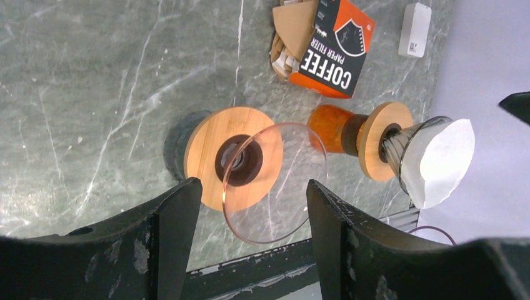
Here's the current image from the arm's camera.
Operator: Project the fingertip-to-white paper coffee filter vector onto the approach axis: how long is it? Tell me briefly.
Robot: The white paper coffee filter: 11.9 cm.
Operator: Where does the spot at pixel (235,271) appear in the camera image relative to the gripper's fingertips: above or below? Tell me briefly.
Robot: In the camera image, the spot at pixel (235,271) is below the gripper's fingertips.
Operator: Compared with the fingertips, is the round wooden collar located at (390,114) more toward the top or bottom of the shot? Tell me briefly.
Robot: The round wooden collar located at (390,114) is nearer the top of the shot than the fingertips.
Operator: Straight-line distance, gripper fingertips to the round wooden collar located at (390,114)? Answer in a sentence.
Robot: The round wooden collar located at (390,114) is 30.8 cm away.
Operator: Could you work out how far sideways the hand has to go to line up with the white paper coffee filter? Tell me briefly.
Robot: Should be 21.0 cm right.
